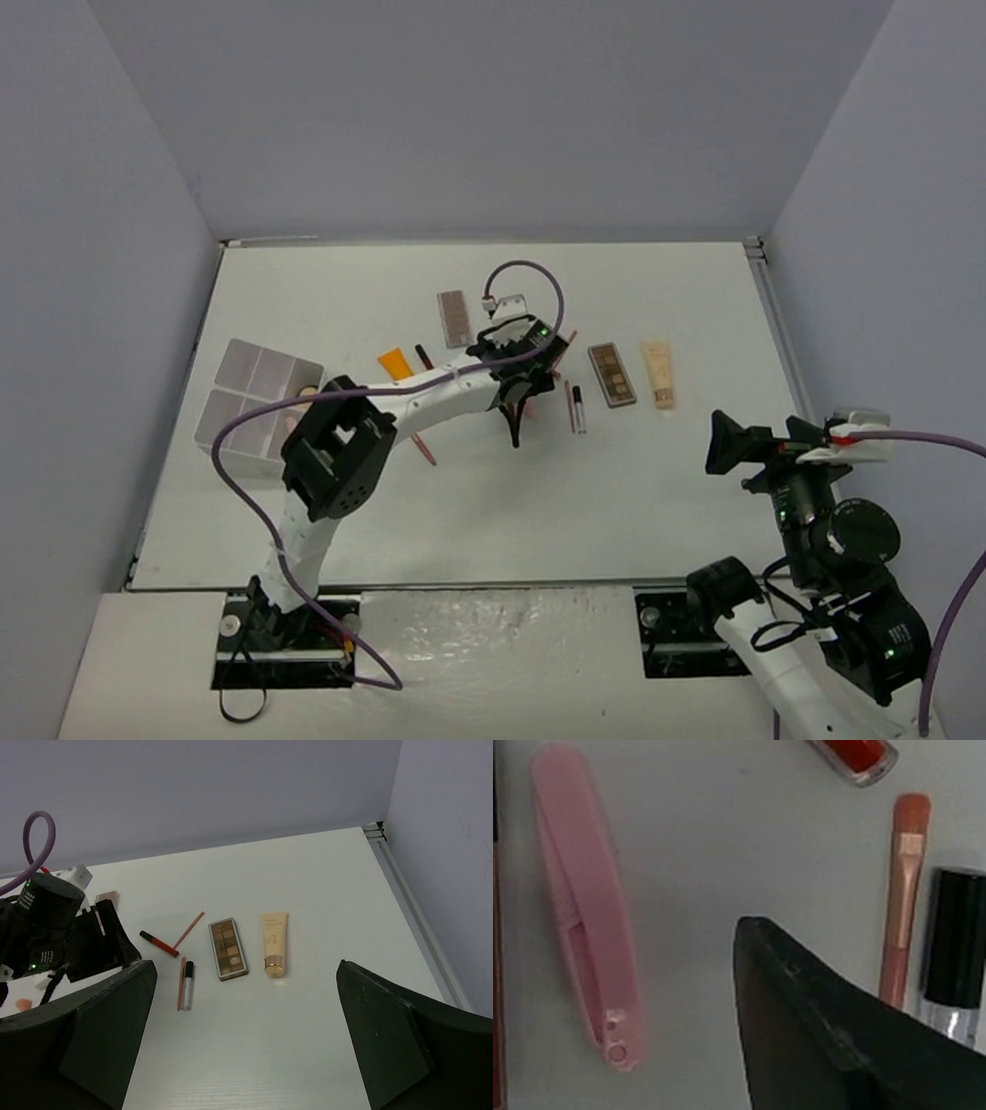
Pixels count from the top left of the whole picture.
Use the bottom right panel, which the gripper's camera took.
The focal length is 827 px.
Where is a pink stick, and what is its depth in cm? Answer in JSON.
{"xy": [591, 905], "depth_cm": 19.0}
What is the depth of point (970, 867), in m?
0.21
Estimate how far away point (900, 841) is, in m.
0.21
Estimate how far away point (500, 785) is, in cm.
18.6
